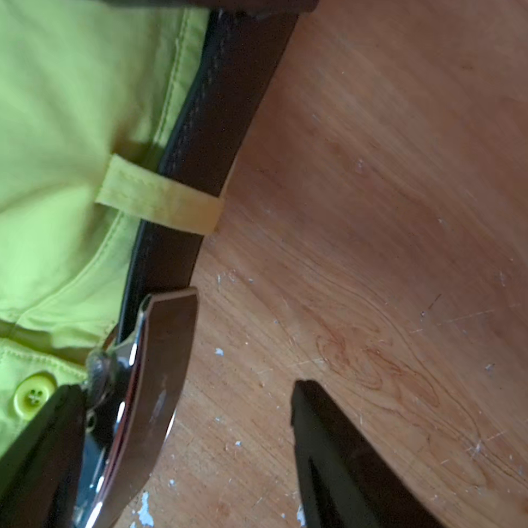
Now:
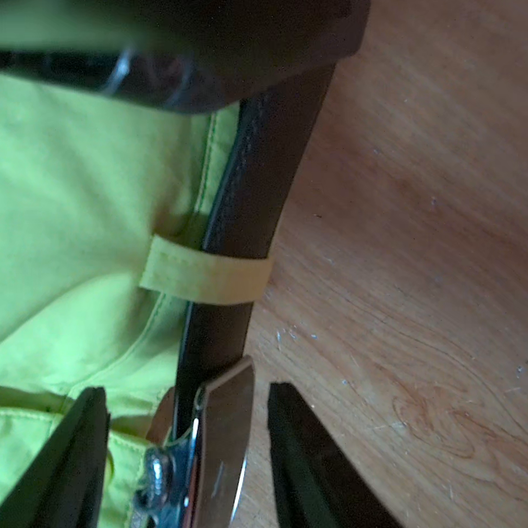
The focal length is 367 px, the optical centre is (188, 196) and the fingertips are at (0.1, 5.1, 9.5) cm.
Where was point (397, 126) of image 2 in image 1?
[334, 95]
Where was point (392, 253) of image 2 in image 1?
[323, 207]
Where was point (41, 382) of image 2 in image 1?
out of view
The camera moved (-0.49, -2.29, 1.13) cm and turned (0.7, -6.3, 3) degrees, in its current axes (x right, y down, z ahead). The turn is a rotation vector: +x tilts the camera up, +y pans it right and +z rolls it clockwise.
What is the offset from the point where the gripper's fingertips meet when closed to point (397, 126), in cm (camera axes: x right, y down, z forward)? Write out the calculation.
In image 1: (334, 95)
Lens distortion: small
With the camera's turn undone = (334, 95) rotated by (-0.7, 6.3, -3) degrees = (377, 86)
Disparity in y = 86 − 126 = -40 px
Pixels from centre = 86 − 196 = -110 px
Depth = (focal length × move down − pixels from centre × move ahead) ÷ disparity = (367 × (-2.29) − (-110) × 1.13) ÷ (-40) = (-840.43 − (-124.3)) ÷ (-40) = -716.13 ÷ (-40) = 17.9 cm
Right of the camera ≈ 10.2 cm
Down from the camera ≈ -3.2 cm
Offset = (right, down, depth) − fingertips = (10.2, -3.2, 17.9) − (0.1, 5.1, 9.5) = (10.1, -8.3, 8.4) cm
Between the fingers? no
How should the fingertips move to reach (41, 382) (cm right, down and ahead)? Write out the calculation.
In image 1: out of view, so can't triangulate
Depth by eye ≈ 12.7 cm
Right of the camera ≈ -5.1 cm
Down from the camera ≈ 6.0 cm
Offset = (right, down, depth) − fingertips = (-5.1, 6.0, 12.7) − (0.1, 5.1, 9.5) = (-5.2, 0.9, 3.2) cm
Between the fingers? no
